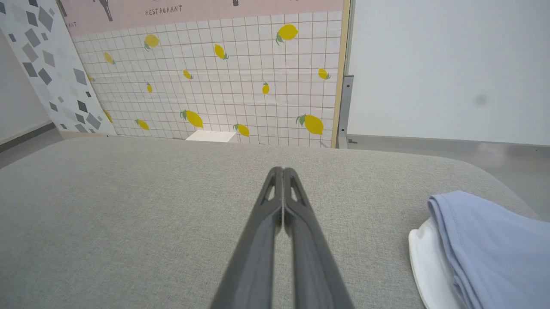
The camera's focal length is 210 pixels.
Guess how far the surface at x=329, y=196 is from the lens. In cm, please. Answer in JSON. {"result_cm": 31.2}
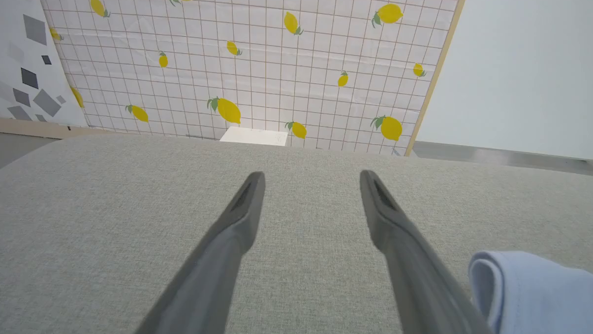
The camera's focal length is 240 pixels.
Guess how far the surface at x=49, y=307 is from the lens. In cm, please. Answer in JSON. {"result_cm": 16.4}
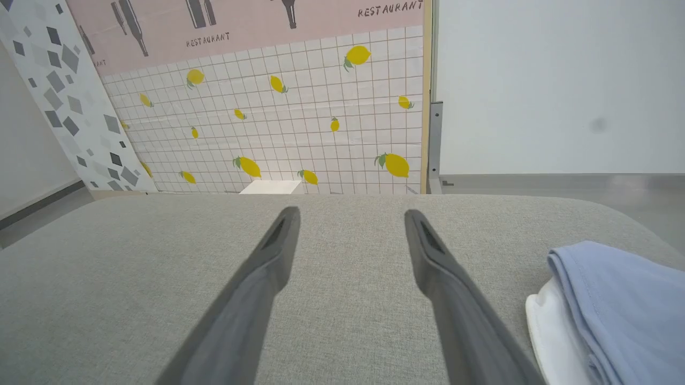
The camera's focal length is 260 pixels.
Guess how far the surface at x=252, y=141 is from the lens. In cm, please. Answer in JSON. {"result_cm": 103.1}
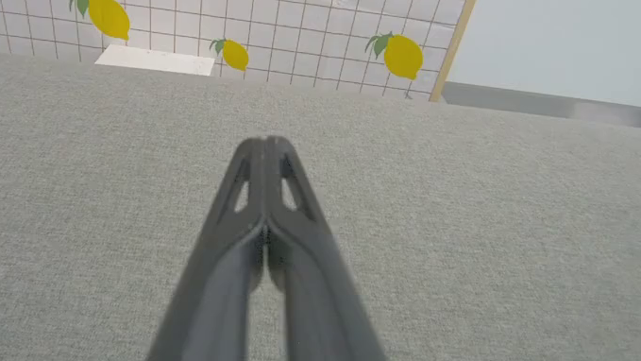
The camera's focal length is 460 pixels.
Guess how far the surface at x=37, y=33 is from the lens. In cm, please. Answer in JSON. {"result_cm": 84.9}
